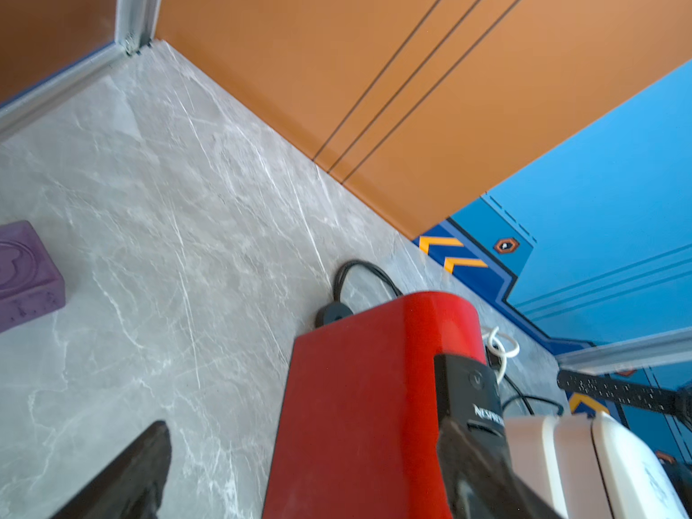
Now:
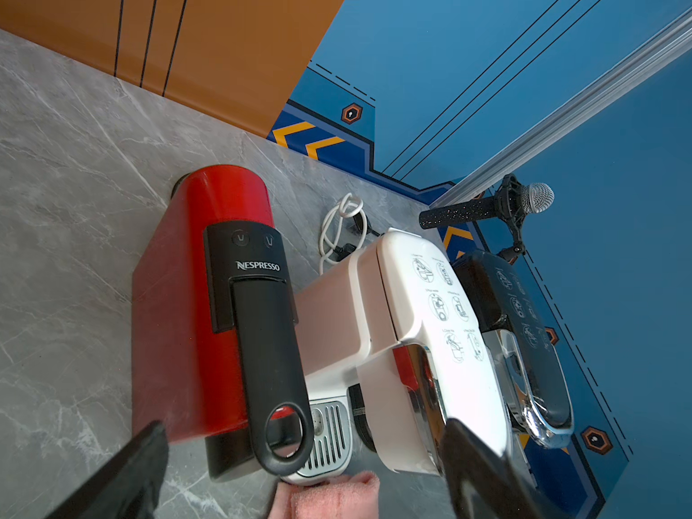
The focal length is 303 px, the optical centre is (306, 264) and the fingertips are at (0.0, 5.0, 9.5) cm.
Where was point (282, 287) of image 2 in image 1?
[503, 445]
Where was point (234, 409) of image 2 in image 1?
out of view
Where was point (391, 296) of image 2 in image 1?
[619, 505]
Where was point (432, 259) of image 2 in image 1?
[659, 473]
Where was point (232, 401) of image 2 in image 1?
out of view
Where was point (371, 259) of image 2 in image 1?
[580, 441]
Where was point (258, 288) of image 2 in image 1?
[487, 441]
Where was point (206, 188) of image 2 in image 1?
[434, 312]
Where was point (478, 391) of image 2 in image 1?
out of view
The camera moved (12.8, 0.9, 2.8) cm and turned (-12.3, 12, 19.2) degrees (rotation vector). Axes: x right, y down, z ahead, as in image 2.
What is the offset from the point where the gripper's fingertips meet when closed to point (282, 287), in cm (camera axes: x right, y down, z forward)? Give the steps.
Same point in image 1: (503, 445)
Lens distortion: small
Corrected for the turn = (503, 445) rotated by (12.3, -12, -19.2) degrees = (442, 302)
Parallax in x = 442 - 282 = 160 px
Pixels from centre = 442 - 306 = 136 px
Depth = (focal length × move right - pixels from centre × move ahead) / parallax = (303 × 12.8 - 136 × 2.8) / 160 = (3878.4 - 380.8) / 160 = 3497.6 / 160 = 21.9 cm
Right of the camera ≈ -1.7 cm
Down from the camera ≈ 1.5 cm
Offset = (right, down, depth) - fingertips = (-1.7, 1.5, 21.9) - (0.0, 5.0, 9.5) = (-1.7, -3.5, 12.4) cm
Between the fingers? no
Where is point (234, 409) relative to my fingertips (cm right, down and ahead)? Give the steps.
Same point in image 1: out of view, so can't triangulate
Depth ≈ 17.5 cm
Right of the camera ≈ -4.2 cm
Down from the camera ≈ 7.8 cm
Offset = (right, down, depth) - fingertips = (-4.2, 7.8, 17.5) - (0.0, 5.0, 9.5) = (-4.2, 2.8, 8.0) cm
Between the fingers? no
